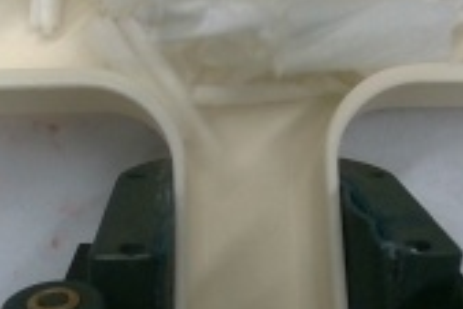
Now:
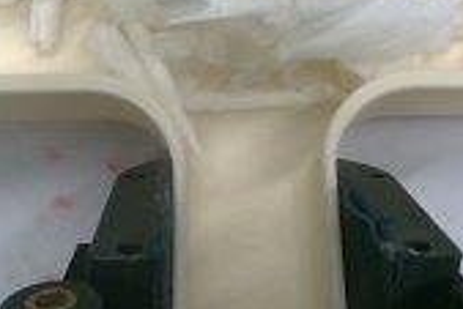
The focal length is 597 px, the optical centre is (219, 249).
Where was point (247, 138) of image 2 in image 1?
moved
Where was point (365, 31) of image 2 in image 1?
moved
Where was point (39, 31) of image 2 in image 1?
moved
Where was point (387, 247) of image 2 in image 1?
on the gripper
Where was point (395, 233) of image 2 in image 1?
on the gripper
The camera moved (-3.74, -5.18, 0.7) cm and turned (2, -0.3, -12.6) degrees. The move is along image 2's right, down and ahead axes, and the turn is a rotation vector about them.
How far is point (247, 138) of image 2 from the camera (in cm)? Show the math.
Same point in image 1: it moved, so can't triangulate
Depth ≈ 10.3 cm
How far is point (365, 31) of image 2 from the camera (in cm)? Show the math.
Same point in image 1: it moved, so can't triangulate
Depth ≈ 9.8 cm
